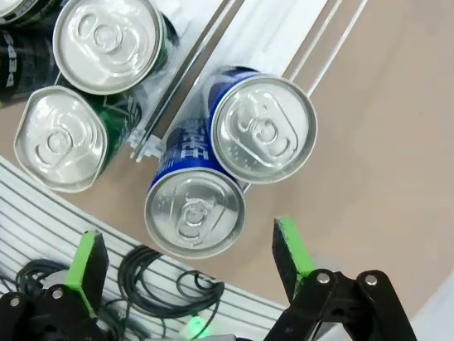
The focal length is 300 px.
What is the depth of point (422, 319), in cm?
41.8
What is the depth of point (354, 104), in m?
0.284
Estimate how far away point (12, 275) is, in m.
0.474
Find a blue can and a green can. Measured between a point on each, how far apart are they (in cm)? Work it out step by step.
Blue can: pixel (194, 212), depth ~ 14.4 cm
Green can: pixel (71, 133), depth ~ 12.8 cm
Offset in the image plane ~ 6.8 cm
Depth offset = 14.4 - 12.8 = 1.6 cm
Total distance = sqrt(offset in the image plane**2 + depth offset**2) = sqrt(6.8**2 + 1.6**2) = 7.0 cm
